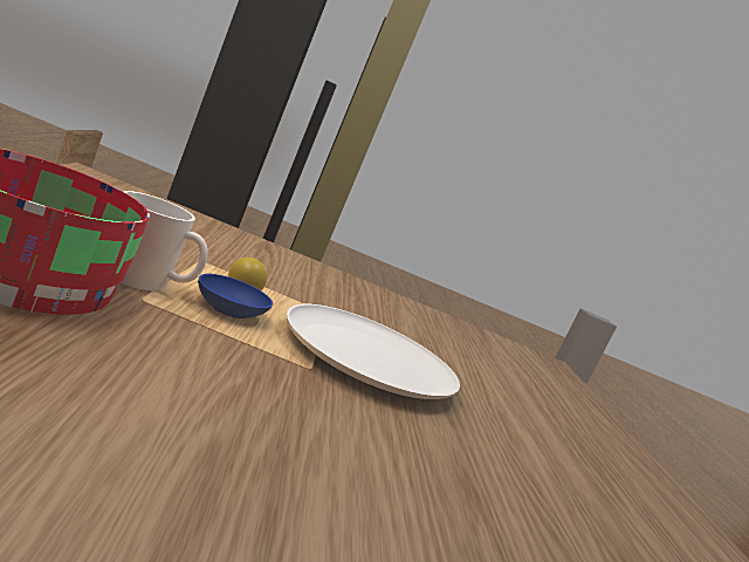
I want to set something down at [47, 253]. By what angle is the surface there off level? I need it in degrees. 87°
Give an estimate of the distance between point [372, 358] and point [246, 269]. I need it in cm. 22.0 centimetres
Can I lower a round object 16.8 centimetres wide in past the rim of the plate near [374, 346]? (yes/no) Yes
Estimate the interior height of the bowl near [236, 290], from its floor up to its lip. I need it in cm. 2.2 centimetres
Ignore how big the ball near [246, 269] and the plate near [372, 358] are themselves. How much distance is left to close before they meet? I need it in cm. 5.6 centimetres
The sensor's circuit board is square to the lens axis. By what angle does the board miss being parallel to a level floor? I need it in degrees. 79°
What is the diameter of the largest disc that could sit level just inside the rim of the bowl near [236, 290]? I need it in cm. 9.8 centimetres
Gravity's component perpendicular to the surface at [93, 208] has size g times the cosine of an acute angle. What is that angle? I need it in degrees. 88°
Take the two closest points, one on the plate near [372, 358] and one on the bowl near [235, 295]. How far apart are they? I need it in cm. 2.3 centimetres
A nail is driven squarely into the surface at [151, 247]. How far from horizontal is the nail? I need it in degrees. 3°
